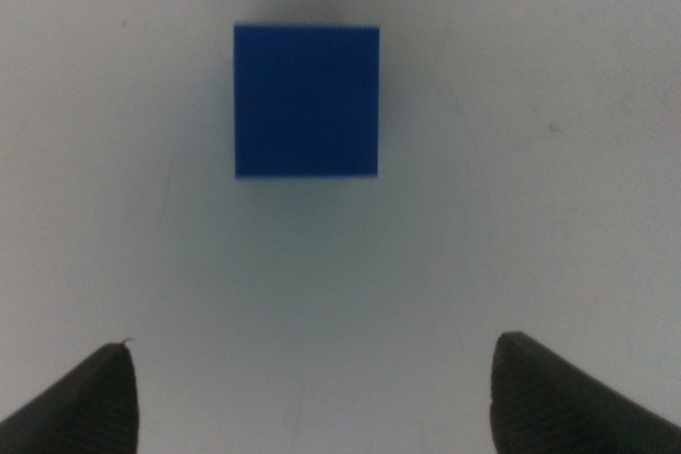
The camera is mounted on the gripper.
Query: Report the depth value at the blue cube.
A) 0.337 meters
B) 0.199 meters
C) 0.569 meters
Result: B)
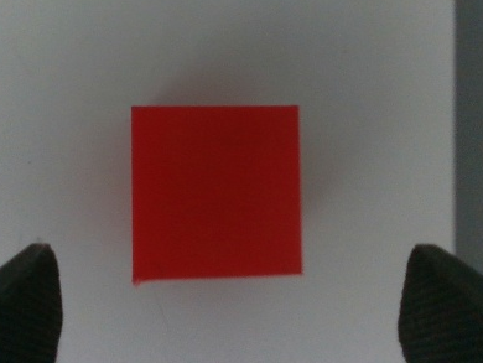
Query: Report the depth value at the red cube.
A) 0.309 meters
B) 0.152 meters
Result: B)
